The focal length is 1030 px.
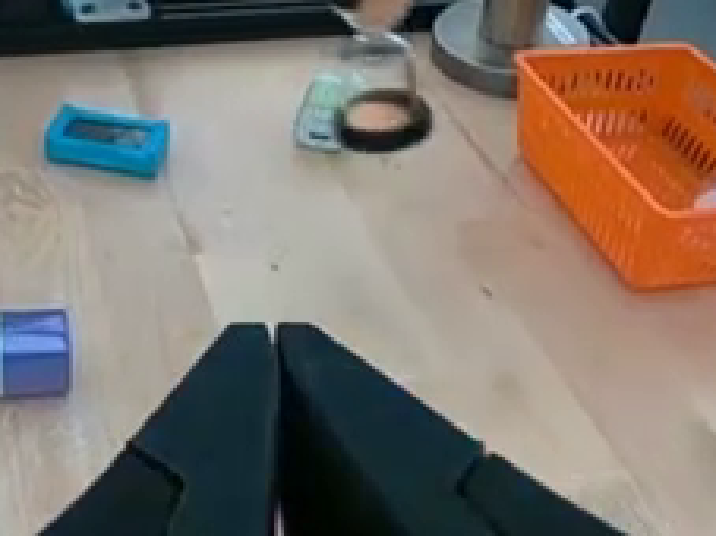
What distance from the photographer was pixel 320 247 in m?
0.515

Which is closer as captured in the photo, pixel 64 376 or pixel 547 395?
pixel 64 376

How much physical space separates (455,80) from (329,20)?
94 mm

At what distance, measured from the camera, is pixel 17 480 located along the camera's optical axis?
0.376 metres

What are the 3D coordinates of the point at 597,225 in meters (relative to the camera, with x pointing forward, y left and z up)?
(0.536, -0.115, 0.022)

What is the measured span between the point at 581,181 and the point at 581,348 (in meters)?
0.096

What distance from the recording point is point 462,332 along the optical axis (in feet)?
1.586

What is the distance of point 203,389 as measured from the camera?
0.286 feet

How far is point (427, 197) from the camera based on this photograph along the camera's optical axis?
1.848 ft

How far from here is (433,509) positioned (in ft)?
0.227

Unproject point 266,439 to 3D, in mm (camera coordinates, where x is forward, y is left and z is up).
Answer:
(78, 7, -13)

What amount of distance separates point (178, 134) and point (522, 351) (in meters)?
0.226

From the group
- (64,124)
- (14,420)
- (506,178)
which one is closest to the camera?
(14,420)

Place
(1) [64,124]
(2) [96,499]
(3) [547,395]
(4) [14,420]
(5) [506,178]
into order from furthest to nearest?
(5) [506,178], (1) [64,124], (3) [547,395], (4) [14,420], (2) [96,499]

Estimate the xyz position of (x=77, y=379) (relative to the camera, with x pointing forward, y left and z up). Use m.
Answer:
(0.419, 0.118, -0.047)

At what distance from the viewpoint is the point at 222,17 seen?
25.79 inches

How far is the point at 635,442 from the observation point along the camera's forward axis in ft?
1.480

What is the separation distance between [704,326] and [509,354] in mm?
102

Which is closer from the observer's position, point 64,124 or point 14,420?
point 14,420

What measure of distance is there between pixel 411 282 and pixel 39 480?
0.205 meters

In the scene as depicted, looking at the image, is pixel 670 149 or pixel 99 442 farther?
pixel 670 149

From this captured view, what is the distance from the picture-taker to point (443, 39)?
26.38 inches

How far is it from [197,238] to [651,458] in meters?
0.223
